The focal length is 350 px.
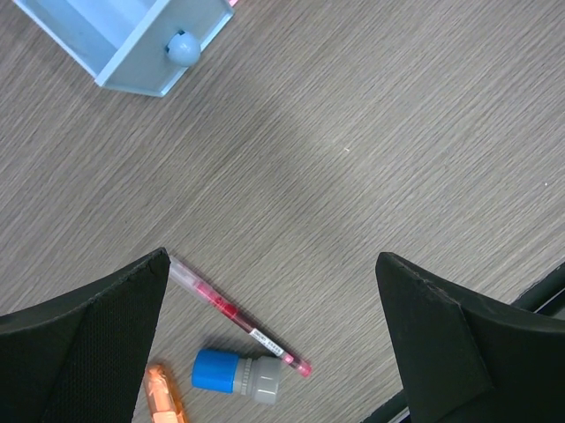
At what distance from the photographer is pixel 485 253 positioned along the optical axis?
10.03 inches

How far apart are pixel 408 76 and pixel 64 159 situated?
9.62 inches

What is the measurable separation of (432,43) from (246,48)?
4.78 inches

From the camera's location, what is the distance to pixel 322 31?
224 mm

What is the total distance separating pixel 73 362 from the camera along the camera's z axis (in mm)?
78

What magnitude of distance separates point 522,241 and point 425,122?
0.116 m

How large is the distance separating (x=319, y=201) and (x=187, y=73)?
0.125 m

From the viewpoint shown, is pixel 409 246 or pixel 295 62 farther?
pixel 409 246

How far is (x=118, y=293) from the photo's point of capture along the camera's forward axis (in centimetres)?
10.1

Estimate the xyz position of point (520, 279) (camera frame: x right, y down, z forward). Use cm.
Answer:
(17.9, 5.0, 25.9)

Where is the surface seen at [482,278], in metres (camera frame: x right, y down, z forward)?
(0.150, 0.049, 0.259)

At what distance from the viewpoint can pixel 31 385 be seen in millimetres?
65

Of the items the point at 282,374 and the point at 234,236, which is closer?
the point at 234,236

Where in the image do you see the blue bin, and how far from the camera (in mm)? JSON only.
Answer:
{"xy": [154, 66], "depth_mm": 192}

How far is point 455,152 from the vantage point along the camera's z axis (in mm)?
239

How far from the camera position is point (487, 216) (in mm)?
249

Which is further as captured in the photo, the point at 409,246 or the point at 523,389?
the point at 409,246

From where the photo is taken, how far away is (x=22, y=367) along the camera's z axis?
6.3 cm
